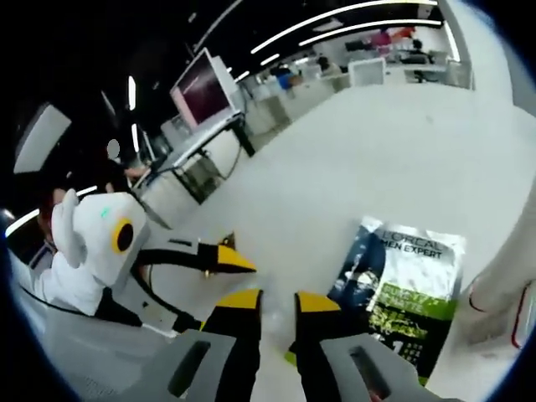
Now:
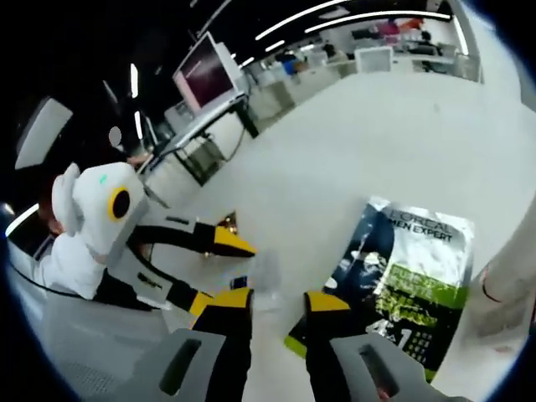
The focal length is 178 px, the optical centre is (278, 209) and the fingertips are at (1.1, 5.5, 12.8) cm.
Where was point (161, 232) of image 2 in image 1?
[163, 254]
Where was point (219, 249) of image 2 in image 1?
[221, 270]
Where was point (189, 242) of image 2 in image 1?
[192, 262]
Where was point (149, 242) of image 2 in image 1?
[150, 263]
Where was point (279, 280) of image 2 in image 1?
[278, 301]
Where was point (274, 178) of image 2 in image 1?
[271, 198]
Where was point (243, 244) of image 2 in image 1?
[244, 263]
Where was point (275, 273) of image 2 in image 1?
[275, 295]
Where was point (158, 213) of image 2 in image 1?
[161, 237]
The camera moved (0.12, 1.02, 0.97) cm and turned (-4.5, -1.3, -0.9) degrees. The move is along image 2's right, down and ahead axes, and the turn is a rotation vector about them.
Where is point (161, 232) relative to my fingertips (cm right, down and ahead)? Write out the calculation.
In image 1: (163, 254)
Lens distortion: too large to triangulate
Depth ≈ 15.3 cm
Right of the camera ≈ -12.1 cm
Down from the camera ≈ 2.4 cm
From the fingertips = (right, down, depth) - fingertips = (-12.1, 2.4, 15.3) - (1.1, 5.5, 12.8) = (-13.2, -3.1, 2.5) cm
Would the fingertips close on that exact spot? no
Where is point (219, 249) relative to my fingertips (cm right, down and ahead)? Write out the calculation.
In image 1: (221, 270)
Lens distortion: small
With the camera's turn undone = (221, 270) rotated by (4.5, 1.3, 0.9) degrees = (226, 254)
Shift in x = 226 - 219 = 7 px, too small to triangulate
Depth ≈ 17.7 cm
Right of the camera ≈ -6.2 cm
Down from the camera ≈ 4.2 cm
From the fingertips = (right, down, depth) - fingertips = (-6.2, 4.2, 17.7) - (1.1, 5.5, 12.8) = (-7.3, -1.3, 4.9) cm
Would the fingertips close on that exact spot? no
